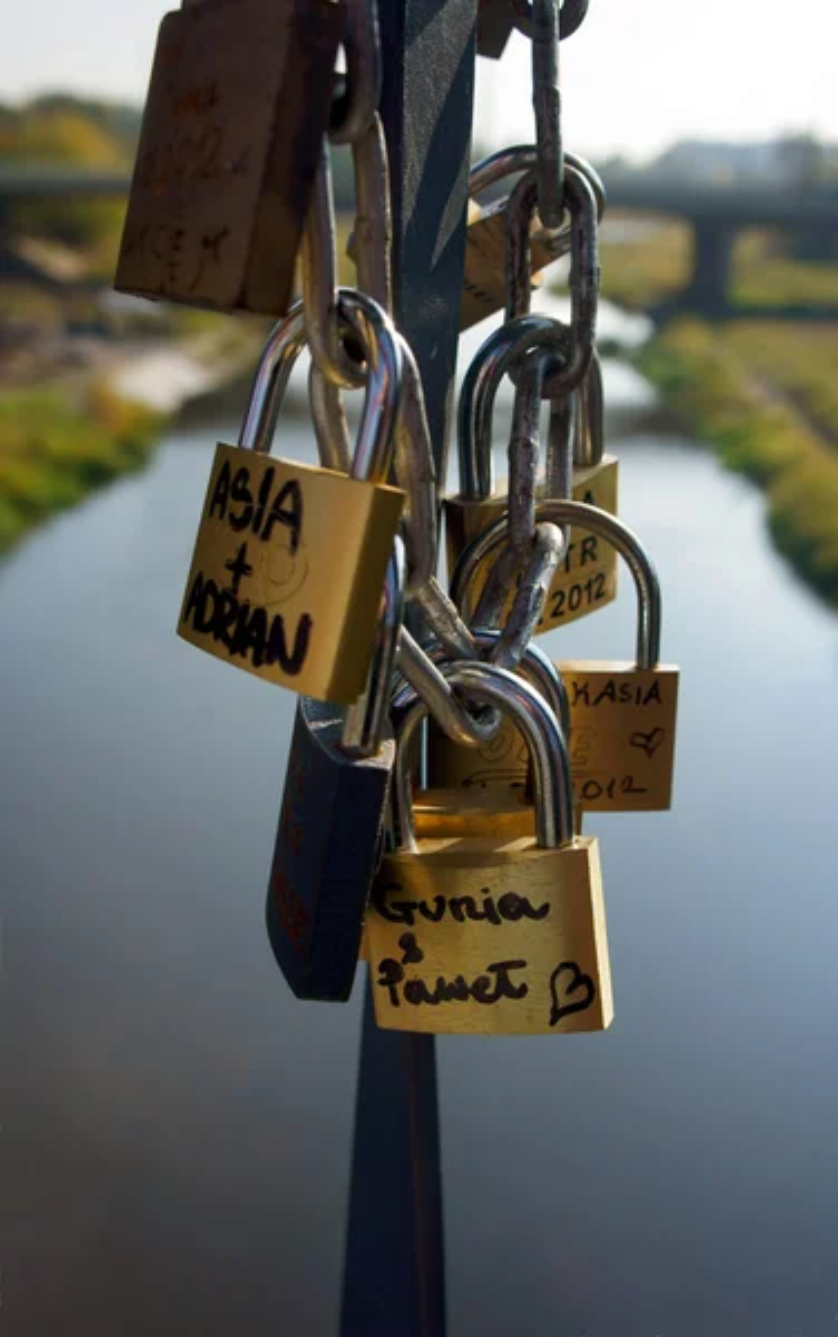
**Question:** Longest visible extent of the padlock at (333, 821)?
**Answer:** The length of the padlock at (333, 821) is about 75 mm.

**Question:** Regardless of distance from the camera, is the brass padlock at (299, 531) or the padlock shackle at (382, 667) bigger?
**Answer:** By real-world size, the winner out of the brass padlock at (299, 531) and the padlock shackle at (382, 667) is the brass padlock.

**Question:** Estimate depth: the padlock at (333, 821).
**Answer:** Seen from the camera, the padlock at (333, 821) lies at a depth of 359 mm.

